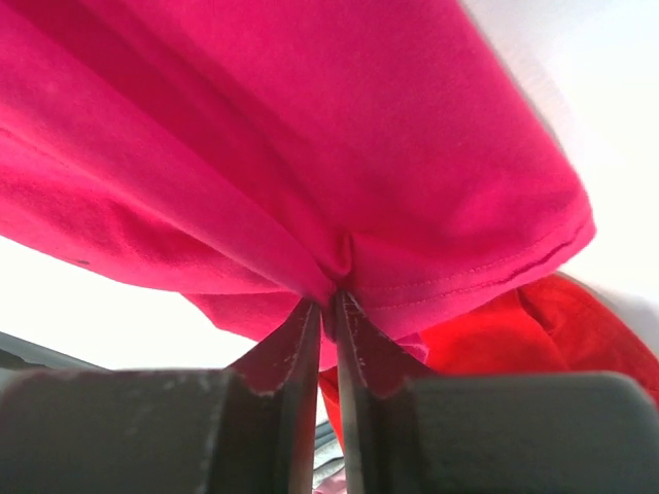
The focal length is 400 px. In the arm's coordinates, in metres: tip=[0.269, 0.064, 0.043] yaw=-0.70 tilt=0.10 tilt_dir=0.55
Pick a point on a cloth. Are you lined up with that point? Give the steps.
Cloth: pixel (309, 134)
Where the gripper would land: (327, 299)
Error right in the image ≈ -0.005 m
Error up in the image ≈ 0.055 m
Image right, in the arm's axes = (cos(yaw), sin(yaw)) = (cos(-0.70), sin(-0.70)) = (0.765, -0.644)
Image up, in the arm's axes = (-sin(yaw), cos(yaw)) = (0.644, 0.765)
Move = error right × image right + error up × image up = -0.005 × (0.765, -0.644) + 0.055 × (0.644, 0.765) = (0.032, 0.045) m
Target = tip + move = (0.269, 0.064) + (0.032, 0.045) = (0.301, 0.109) m
Length of the move = √(0.032² + 0.045²) = 0.055 m
Lined up (within 0.02 m)? 0.055 ≥ 0.02, so no
